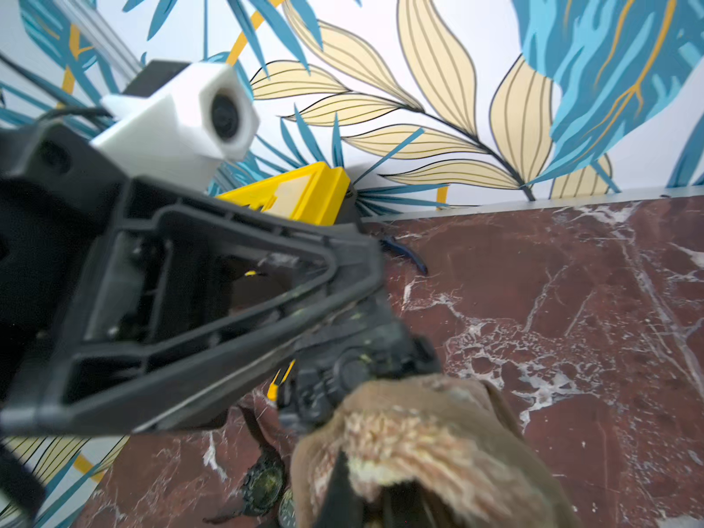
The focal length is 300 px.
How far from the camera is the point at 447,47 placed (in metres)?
0.38

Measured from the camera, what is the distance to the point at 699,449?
231mm

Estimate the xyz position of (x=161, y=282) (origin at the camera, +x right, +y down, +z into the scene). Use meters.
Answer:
(-0.054, 0.005, 0.088)

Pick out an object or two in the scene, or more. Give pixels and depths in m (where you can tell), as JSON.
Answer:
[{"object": "brown cloth", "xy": [420, 438]}, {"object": "black watch", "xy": [356, 365], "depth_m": 0.083}]

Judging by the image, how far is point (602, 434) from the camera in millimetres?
265

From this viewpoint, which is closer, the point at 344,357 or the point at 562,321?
the point at 344,357

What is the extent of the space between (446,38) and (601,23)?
0.17 m

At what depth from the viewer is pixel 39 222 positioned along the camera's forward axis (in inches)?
3.08

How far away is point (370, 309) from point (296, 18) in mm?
496

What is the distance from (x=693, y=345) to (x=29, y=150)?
46.1 cm

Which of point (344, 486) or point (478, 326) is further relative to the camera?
point (478, 326)

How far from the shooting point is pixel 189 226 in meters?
0.10

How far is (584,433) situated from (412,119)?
0.44m

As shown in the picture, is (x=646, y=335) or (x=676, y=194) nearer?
(x=646, y=335)

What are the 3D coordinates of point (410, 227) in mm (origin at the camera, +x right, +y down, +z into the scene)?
(114, -66, 564)

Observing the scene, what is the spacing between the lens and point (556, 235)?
407 millimetres

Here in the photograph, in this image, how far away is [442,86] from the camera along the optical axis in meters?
0.42

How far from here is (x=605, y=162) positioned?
0.40 m
